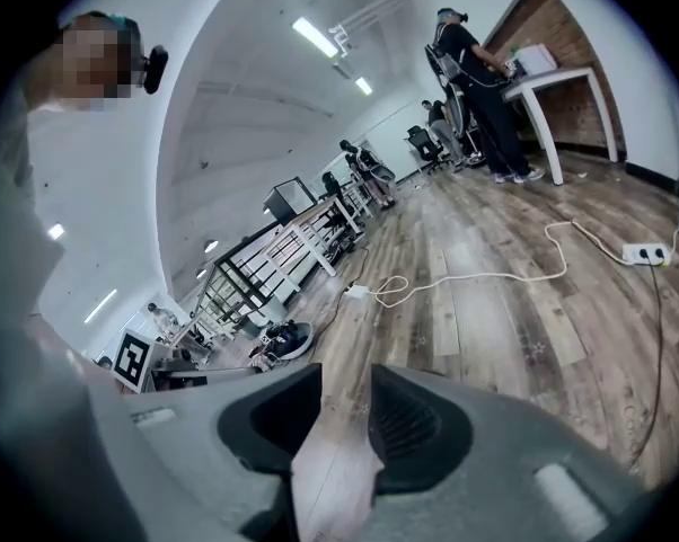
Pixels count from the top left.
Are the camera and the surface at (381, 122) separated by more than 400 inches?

no

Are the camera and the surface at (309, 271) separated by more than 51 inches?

yes

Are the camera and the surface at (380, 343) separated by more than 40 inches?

no

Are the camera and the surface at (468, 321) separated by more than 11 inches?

yes

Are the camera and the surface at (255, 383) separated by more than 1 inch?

yes

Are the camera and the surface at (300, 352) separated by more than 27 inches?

yes

